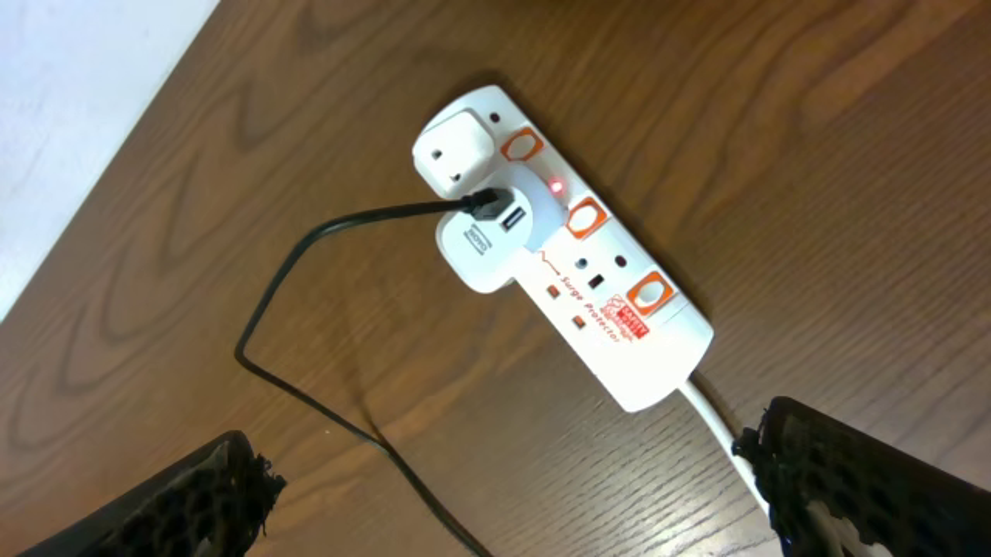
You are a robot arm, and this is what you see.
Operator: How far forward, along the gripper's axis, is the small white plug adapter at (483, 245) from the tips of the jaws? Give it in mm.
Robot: 174 mm
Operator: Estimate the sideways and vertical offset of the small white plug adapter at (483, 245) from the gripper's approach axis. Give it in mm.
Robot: left by 5 mm, down by 23 mm
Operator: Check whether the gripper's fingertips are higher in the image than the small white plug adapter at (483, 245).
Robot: nope
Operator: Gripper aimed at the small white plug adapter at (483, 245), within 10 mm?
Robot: nope
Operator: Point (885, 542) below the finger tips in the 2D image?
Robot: yep
